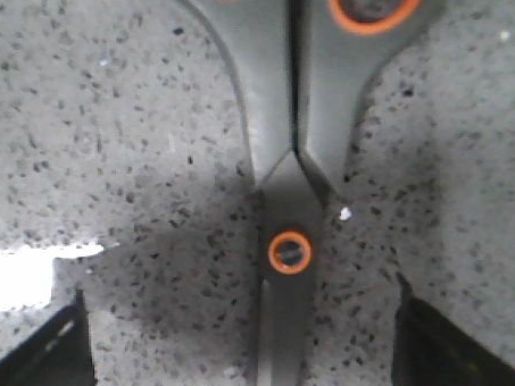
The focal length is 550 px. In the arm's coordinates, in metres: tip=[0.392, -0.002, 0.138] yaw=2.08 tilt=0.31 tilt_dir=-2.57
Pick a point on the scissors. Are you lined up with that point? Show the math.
Scissors: at (304, 60)
Where the gripper would land: (248, 310)
Error right in the picture ~ 0.015 m
Error up in the picture ~ 0.062 m
Picture right, in the arm's axes = (cos(yaw), sin(yaw)) = (cos(2.08), sin(2.08)) = (-0.487, 0.873)
Picture up, in the arm's axes = (-sin(yaw), cos(yaw)) = (-0.873, -0.487)
Move = error right * picture right + error up * picture up = 0.015 * (-0.487, 0.873) + 0.062 * (-0.873, -0.487) = (-0.061, -0.017) m
New position = tip + move = (0.392, -0.002) + (-0.061, -0.017) = (0.331, -0.019) m
Distance to move = sqrt((-0.061)**2 + (-0.017)**2) = 0.063 m
Lined up (within 0.02 m)? 0.063 >= 0.02, so no
